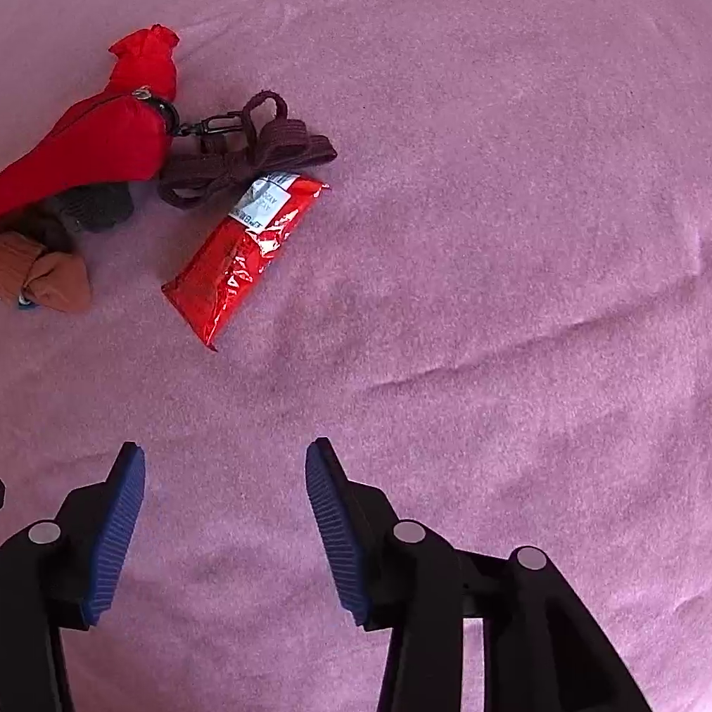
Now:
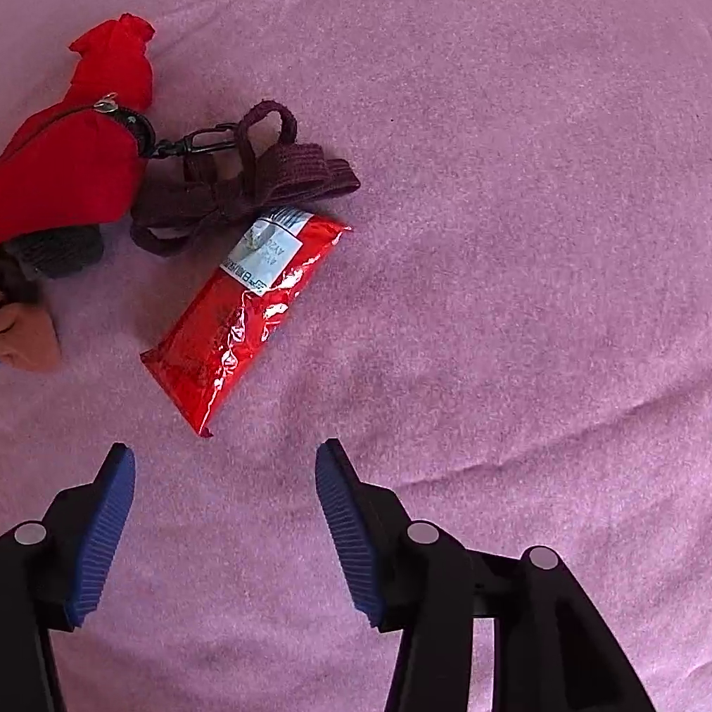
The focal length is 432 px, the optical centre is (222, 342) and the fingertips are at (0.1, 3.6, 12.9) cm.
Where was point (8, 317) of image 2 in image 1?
[49, 263]
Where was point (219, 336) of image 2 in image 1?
[225, 265]
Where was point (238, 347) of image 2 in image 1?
[240, 274]
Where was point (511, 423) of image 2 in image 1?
[462, 333]
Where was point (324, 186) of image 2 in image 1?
[307, 153]
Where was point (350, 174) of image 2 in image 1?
[329, 146]
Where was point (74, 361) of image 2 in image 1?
[103, 302]
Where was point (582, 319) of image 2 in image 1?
[520, 251]
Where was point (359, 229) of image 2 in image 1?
[336, 188]
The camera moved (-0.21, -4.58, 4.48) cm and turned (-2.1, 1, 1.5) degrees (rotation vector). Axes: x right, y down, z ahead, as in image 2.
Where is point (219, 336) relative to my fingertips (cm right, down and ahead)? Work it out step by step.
Same point in image 1: (225, 265)
Lens distortion: small
Corrected for the turn = (225, 265) rotated by (2.1, -1, -1.5) degrees = (215, 249)
Disparity in y = 249 - 336 = -87 px
Pixels from centre = 249 - 342 = -93 px
Depth = (focal length * move down - pixels from centre * move ahead) / disparity = (432 * (-4.58) - (-93) * 4.48) / (-87) = (-1978.56 - (-416.64)) / (-87) = -1561.92 / (-87) = 18.0 cm
Right of the camera = (x - centre x) * depth / focal length = (219 - 222) * 18.0 / 432 = -0.1 cm
Down from the camera = (y - centre y) * depth / focal length = (336 - 342) * 18.0 / 432 = -0.2 cm
From the fingertips = (right, down, depth) - fingertips = (-0.1, -0.2, 18.0) - (0.1, 3.6, 12.9) = (-0.2, -3.8, 5.1) cm
Between the fingers? no
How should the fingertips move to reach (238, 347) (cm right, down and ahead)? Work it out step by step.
Same point in image 1: (240, 274)
Lens distortion: small
Corrected for the turn = (240, 274) rotated by (2.1, -1, -1.5) degrees = (231, 257)
Disparity in y = 257 - 347 = -90 px
Pixels from centre = 257 - 342 = -85 px
Depth = (focal length * move down - pixels from centre * move ahead) / disparity = (432 * (-4.58) - (-85) * 4.48) / (-90) = (-1978.56 - (-380.8)) / (-90) = -1597.76 / (-90) = 17.8 cm
Right of the camera = (x - centre x) * depth / focal length = (238 - 222) * 17.8 / 432 = 0.7 cm
Down from the camera = (y - centre y) * depth / focal length = (347 - 342) * 17.8 / 432 = 0.2 cm
From the fingertips = (right, down, depth) - fingertips = (0.7, 0.2, 17.8) - (0.1, 3.6, 12.9) = (0.6, -3.4, 4.9) cm
Between the fingers? no
